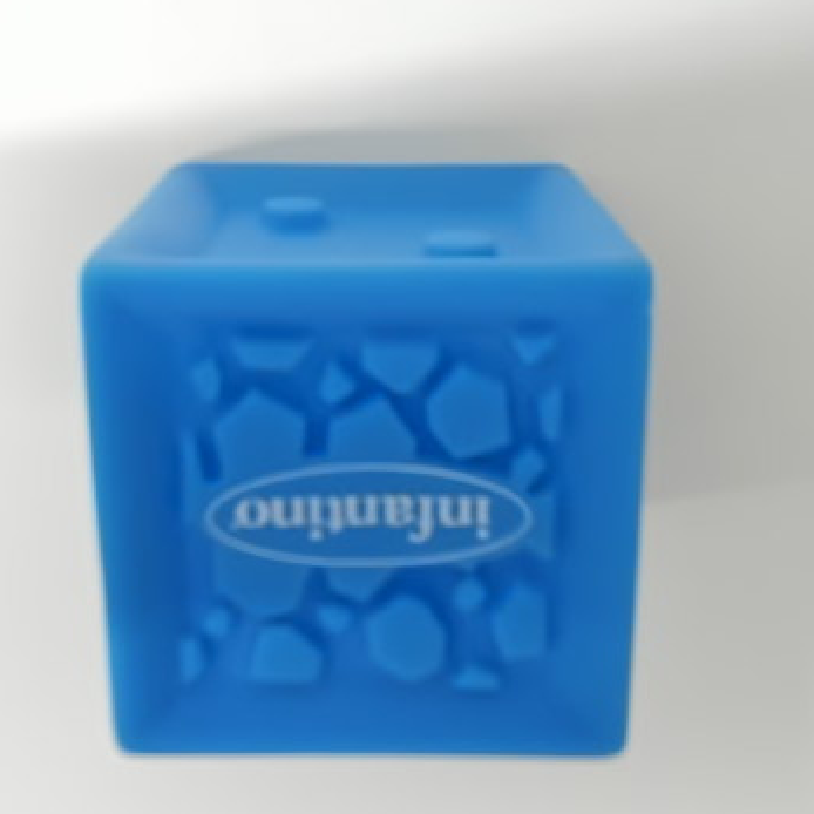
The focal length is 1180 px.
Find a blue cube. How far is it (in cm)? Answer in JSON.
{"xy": [364, 374], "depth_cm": 11.4}
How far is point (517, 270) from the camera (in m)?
0.111
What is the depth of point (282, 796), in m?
0.185
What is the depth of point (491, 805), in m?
0.185
